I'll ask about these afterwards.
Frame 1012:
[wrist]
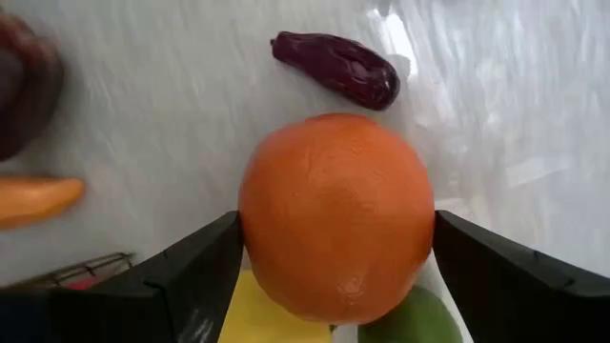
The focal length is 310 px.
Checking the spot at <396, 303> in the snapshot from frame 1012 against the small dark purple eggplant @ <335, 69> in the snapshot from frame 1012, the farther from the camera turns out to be the small dark purple eggplant @ <335, 69> in the snapshot from frame 1012.
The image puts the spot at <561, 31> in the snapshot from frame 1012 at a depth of 0.12 m.
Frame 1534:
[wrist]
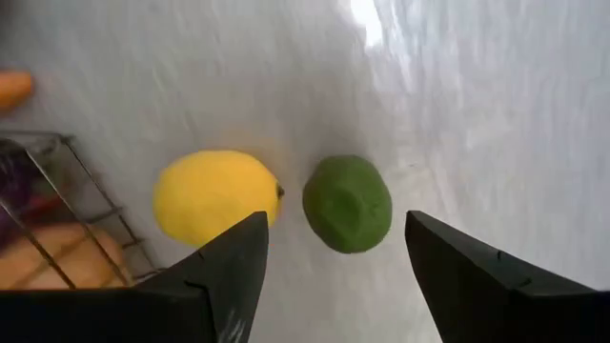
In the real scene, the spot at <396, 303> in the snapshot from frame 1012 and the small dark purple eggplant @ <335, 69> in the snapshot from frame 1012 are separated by 0.09 m, point to point.
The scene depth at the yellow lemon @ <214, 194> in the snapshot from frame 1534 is 0.15 m.
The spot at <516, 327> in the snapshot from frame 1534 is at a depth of 0.06 m.
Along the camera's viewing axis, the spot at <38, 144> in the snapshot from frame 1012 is 0.16 m out.
